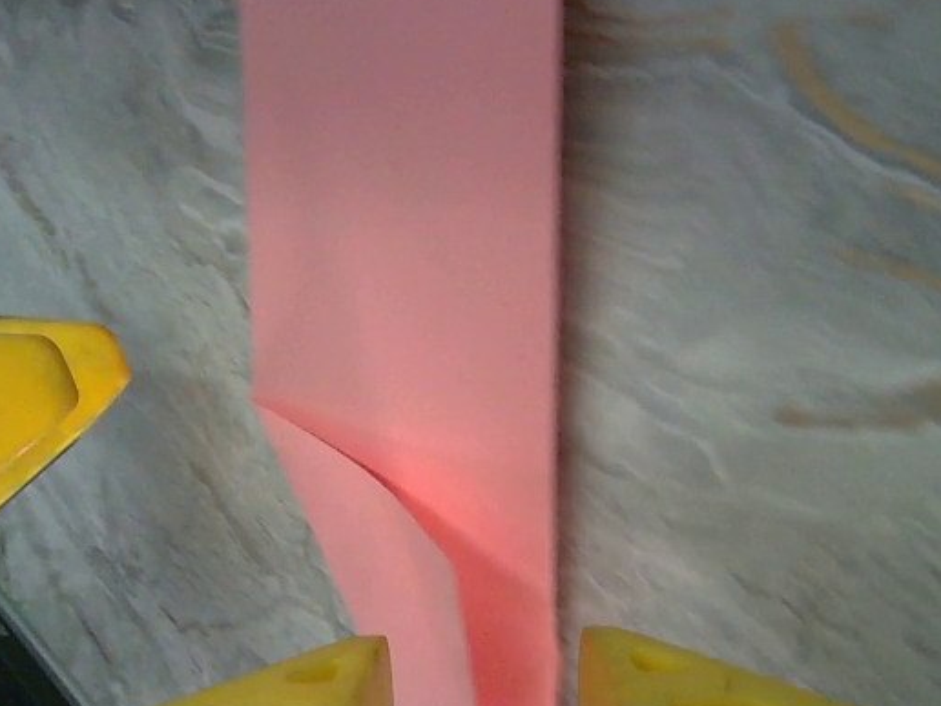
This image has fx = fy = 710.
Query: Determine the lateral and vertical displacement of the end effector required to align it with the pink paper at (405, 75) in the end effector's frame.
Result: left 1.4 cm, up 7.0 cm
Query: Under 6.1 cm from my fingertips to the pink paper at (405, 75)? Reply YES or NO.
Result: NO
